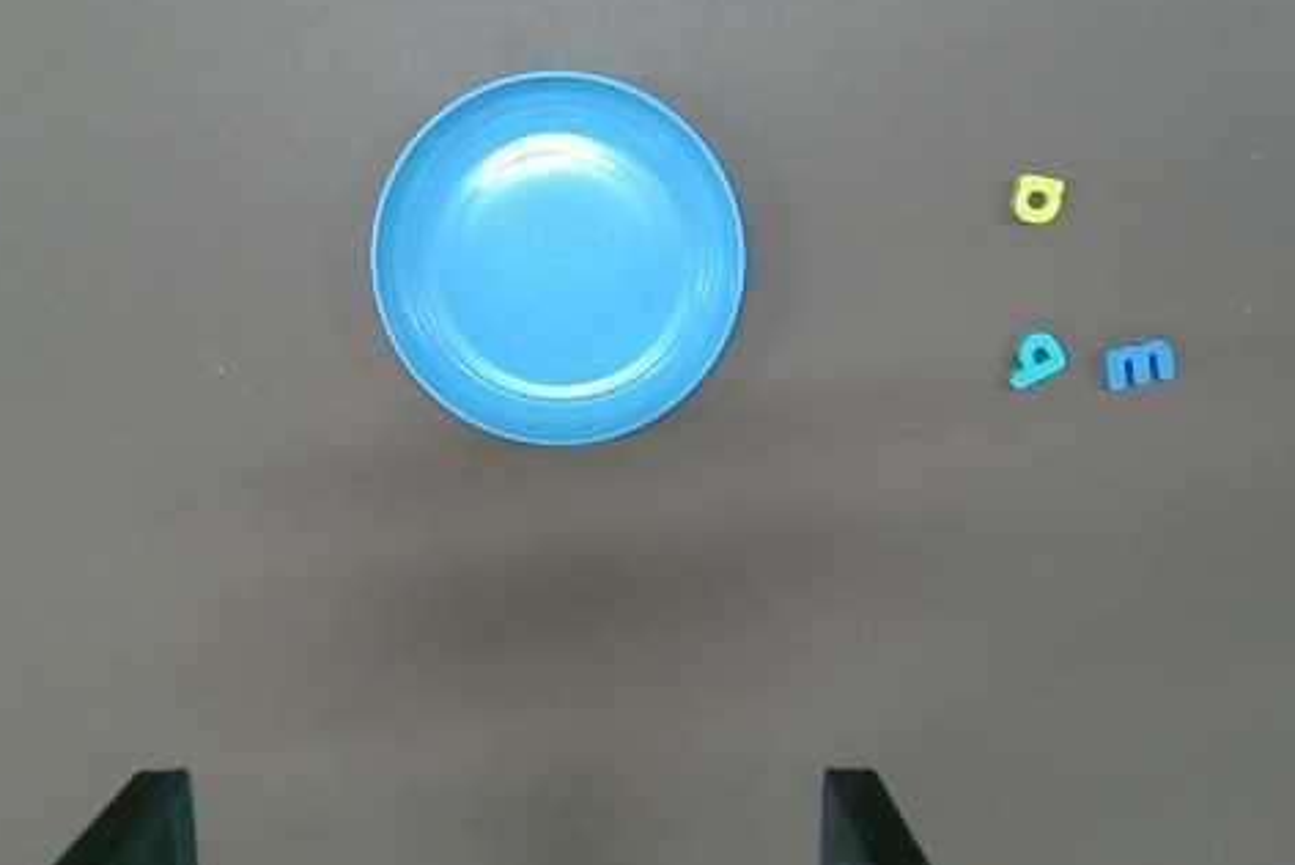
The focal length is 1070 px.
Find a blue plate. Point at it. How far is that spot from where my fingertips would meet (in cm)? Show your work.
Where the fingertips would meet: at (512, 793), depth ≈ 16.4 cm
Blue plate: at (555, 254), depth ≈ 58.0 cm
Forward = object depth - fingertip depth = 58.0 - 16.4 = 41.6 cm
Right of the fingertips ≈ -0.3 cm
Down from the fingertips ≈ -13.7 cm
Straight-line distance = √(forward² + right² + down²) = √(41.6² + (-0.3)² + (-13.7)²) = 43.8 cm
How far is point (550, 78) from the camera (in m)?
0.546
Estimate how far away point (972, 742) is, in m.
0.641
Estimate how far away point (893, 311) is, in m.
0.591
